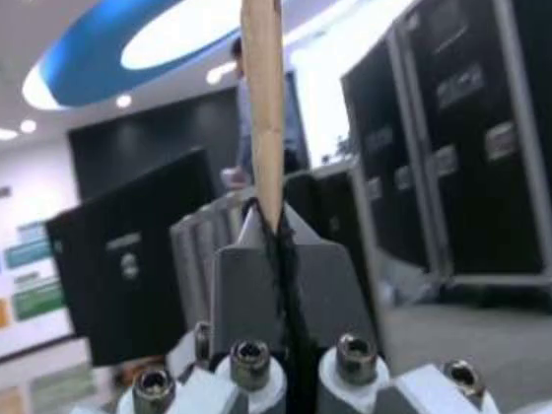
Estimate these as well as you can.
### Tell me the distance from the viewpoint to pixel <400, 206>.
3.026 metres

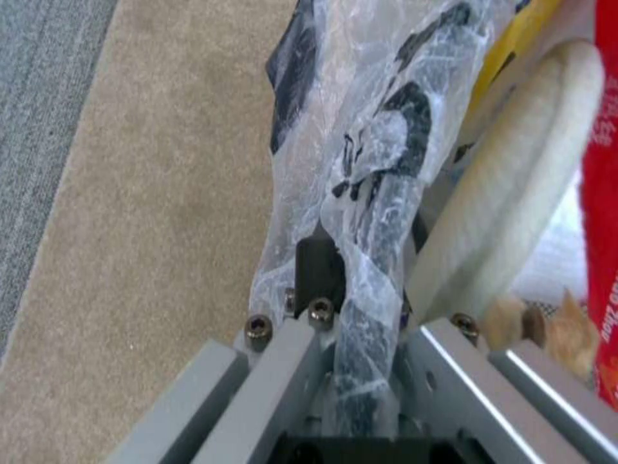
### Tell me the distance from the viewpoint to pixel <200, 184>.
0.428 metres

